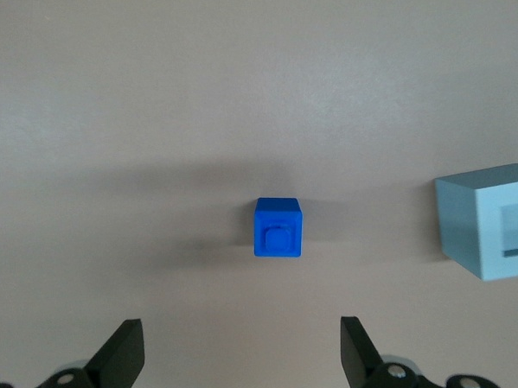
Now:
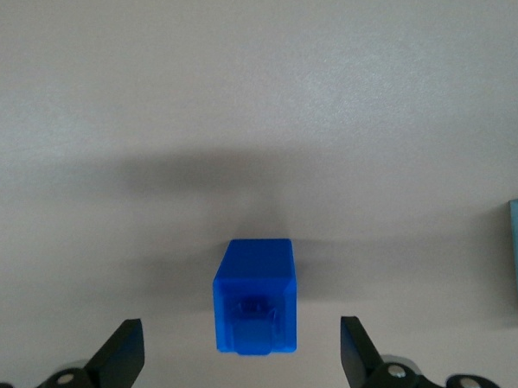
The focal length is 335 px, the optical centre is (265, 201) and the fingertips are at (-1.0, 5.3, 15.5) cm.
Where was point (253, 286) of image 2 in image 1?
[278, 215]
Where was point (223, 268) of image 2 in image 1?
[258, 208]
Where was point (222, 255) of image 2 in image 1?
[254, 206]
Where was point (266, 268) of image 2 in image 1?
[284, 208]
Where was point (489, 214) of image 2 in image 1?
[421, 186]
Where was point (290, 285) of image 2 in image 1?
[299, 215]
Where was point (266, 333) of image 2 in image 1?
[285, 240]
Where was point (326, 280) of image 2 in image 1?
[319, 226]
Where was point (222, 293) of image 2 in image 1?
[260, 219]
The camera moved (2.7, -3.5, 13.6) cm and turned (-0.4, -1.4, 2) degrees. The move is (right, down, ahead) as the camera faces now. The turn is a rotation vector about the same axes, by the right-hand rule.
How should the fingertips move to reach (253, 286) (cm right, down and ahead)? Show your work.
In image 1: (278, 215)
Lens distortion: small
Corrected for the turn = (278, 215) rotated by (0.4, 1.4, -2) degrees = (287, 212)
Shift in y = 212 − 286 = -74 px
Pixels from centre = 212 − 201 = 11 px
Depth = (focal length × move down − pixels from centre × move ahead) / shift = (335 × (-3.5) − 11 × 13.6) / (-74) = (-1172.5 − 149.6) / (-74) = -1322.1 / (-74) = 17.9 cm
Right of the camera = (x − centre x) × depth / focal length = (253 − 265) × 17.9 / 335 = -0.6 cm
Down from the camera = (y − centre y) × depth / focal length = (286 − 201) × 17.9 / 335 = 4.5 cm
From the fingertips = (right, down, depth) − fingertips = (-0.6, 4.5, 17.9) − (-1.0, 5.3, 15.5) = (0.4, -0.8, 2.4) cm
Is that point where the fingertips would close? no
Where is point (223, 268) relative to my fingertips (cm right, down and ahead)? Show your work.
In image 1: (258, 208)
Lens distortion: small
Corrected for the turn = (258, 208) rotated by (0.4, 1.4, -2) degrees = (266, 206)
Shift in y = 206 − 268 = -62 px
Pixels from centre = 206 − 201 = 5 px
Depth = (focal length × move down − pixels from centre × move ahead) / shift = (335 × (-3.5) − 5 × 13.6) / (-62) = (-1172.5 − 68) / (-62) = -1240.5 / (-62) = 20.0 cm
Right of the camera = (x − centre x) × depth / focal length = (223 − 265) × 20.0 / 335 = -2.5 cm
Down from the camera = (y − centre y) × depth / focal length = (268 − 201) × 20.0 / 335 = 4.0 cm
From the fingertips = (right, down, depth) − fingertips = (-2.5, 4.0, 20.0) − (-1.0, 5.3, 15.5) = (-1.5, -1.3, 4.5) cm
Is that point where the fingertips would close? no
